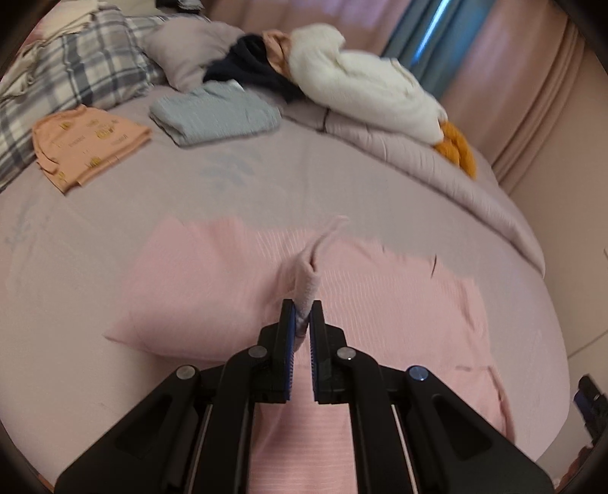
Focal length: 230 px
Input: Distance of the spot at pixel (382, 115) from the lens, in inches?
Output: 18.1 in
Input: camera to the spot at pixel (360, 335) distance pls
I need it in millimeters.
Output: 214 mm
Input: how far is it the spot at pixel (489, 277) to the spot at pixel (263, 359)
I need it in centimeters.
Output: 53.3 cm
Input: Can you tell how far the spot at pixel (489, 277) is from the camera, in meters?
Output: 0.394 m
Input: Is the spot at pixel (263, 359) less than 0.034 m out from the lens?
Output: no
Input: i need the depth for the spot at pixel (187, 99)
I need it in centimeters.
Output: 36.1 cm
